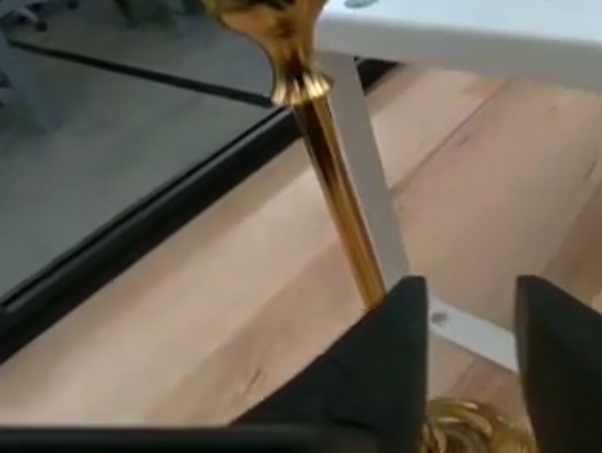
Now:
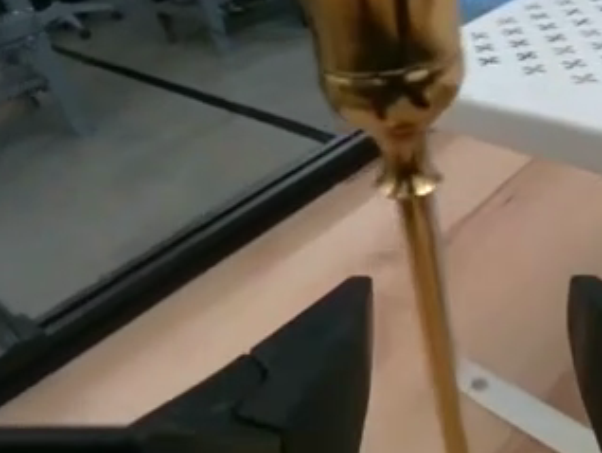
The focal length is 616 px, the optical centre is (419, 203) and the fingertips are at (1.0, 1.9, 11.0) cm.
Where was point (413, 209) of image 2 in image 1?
[316, 116]
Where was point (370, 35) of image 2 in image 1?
out of view
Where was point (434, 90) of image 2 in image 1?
out of view
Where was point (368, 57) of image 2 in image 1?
out of view
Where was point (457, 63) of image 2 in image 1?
out of view
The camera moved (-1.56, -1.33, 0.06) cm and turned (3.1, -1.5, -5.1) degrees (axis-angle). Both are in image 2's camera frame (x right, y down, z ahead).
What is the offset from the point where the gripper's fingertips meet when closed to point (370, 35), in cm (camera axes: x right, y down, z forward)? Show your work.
In image 1: out of view, so can't triangulate
Depth by eye ≈ 9.4 cm
Right of the camera = (x − centre x) × depth ÷ focal length = (370 − 419) × 9.4 ÷ 616 = -0.7 cm
Down from the camera = (y − centre y) × depth ÷ focal length = (35 − 203) × 9.4 ÷ 616 = -2.6 cm
Offset = (right, down, depth) − fingertips = (-0.7, -2.6, 9.4) − (1.0, 1.9, 11.0) = (-1.7, -4.5, -1.6) cm
Between the fingers? no
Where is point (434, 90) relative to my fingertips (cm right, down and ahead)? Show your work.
In image 1: out of view, so can't triangulate
Depth by eye ≈ 10.1 cm
Right of the camera = (x − centre x) × depth ÷ focal length = (434 − 419) × 10.1 ÷ 616 = 0.2 cm
Down from the camera = (y − centre y) × depth ÷ focal length = (90 − 203) × 10.1 ÷ 616 = -1.9 cm
Offset = (right, down, depth) − fingertips = (0.2, -1.9, 10.1) − (1.0, 1.9, 11.0) = (-0.8, -3.8, -0.9) cm
Between the fingers? no
